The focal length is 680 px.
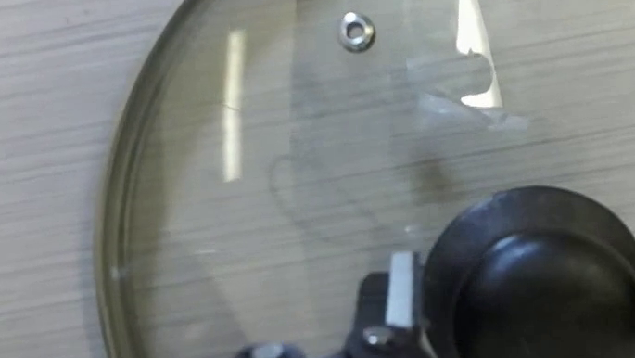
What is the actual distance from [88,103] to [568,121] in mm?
155

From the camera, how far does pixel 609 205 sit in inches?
8.41

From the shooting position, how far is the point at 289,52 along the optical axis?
223 millimetres

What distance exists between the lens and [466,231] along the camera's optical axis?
0.173 meters

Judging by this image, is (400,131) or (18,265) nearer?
(400,131)

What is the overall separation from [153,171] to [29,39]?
0.181 ft

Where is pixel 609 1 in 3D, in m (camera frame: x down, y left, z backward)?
(-0.056, -0.092, -0.207)

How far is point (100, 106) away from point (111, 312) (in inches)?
2.62

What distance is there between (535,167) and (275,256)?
0.091m

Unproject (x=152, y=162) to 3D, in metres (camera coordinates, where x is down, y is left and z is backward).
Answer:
(-0.005, 0.053, -0.233)

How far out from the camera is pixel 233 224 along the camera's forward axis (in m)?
0.232

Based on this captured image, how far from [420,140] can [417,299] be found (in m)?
0.091

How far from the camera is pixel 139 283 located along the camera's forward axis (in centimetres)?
23.9

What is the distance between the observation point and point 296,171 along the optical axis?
0.227 meters

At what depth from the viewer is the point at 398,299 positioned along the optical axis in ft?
0.453

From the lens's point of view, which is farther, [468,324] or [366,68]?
[366,68]

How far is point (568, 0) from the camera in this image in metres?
0.208

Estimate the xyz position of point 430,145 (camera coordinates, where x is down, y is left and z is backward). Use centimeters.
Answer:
(-1.1, -3.7, -22.0)

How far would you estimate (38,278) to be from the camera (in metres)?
0.244

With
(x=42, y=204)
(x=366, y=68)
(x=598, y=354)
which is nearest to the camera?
(x=598, y=354)

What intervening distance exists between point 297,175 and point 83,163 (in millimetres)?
69

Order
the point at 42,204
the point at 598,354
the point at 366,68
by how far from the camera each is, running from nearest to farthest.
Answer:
the point at 598,354
the point at 366,68
the point at 42,204

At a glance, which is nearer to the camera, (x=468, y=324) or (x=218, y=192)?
(x=468, y=324)
